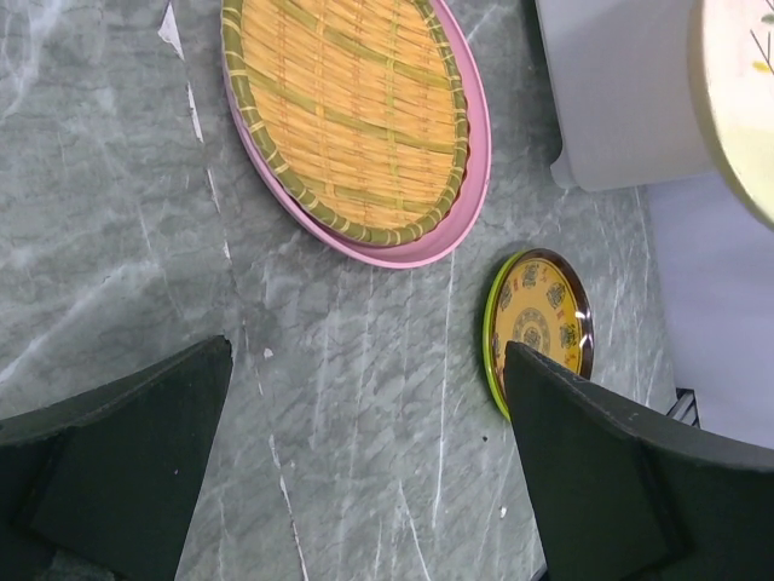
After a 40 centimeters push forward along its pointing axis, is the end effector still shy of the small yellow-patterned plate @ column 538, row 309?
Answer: no
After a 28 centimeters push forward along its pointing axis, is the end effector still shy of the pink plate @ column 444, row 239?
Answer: no
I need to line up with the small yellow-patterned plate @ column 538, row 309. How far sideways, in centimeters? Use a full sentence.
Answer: Taken left-right from the claw, the small yellow-patterned plate @ column 538, row 309 is located 13.5 centimeters right.
